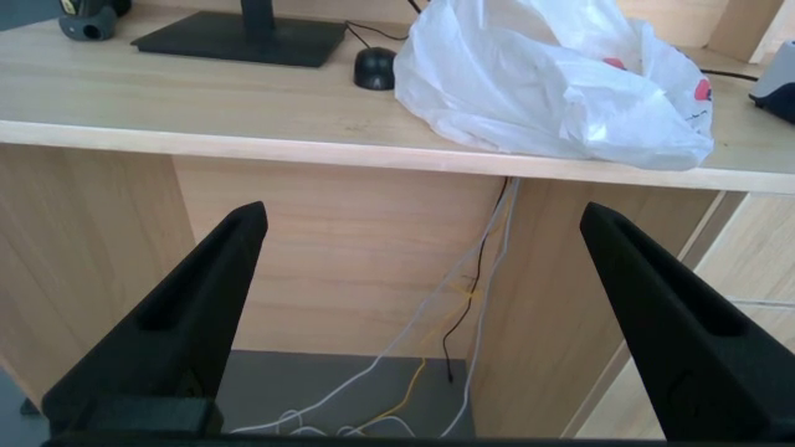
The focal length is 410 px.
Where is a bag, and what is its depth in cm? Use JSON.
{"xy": [548, 78], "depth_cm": 24.7}
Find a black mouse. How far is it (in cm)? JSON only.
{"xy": [374, 75], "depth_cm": 41.5}
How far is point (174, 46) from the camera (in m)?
0.46
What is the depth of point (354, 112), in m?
0.37
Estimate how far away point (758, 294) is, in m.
0.45
